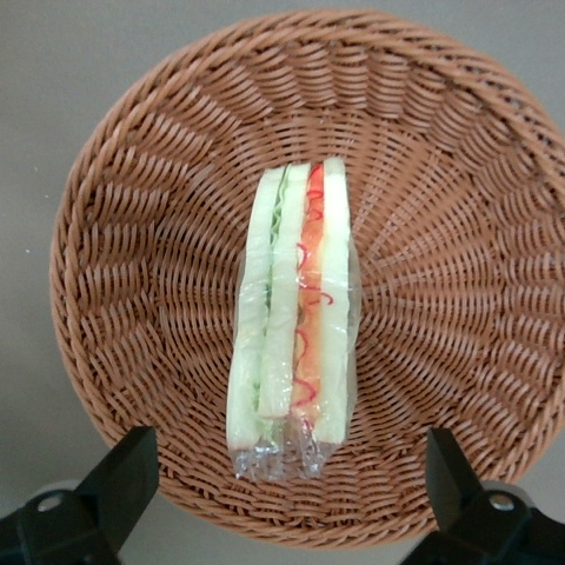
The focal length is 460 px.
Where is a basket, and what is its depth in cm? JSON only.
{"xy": [479, 294], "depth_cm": 27.7}
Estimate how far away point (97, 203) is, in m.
0.237
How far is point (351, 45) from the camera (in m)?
0.217
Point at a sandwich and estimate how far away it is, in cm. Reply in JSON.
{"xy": [292, 318], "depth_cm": 19.5}
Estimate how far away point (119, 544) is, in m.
0.119
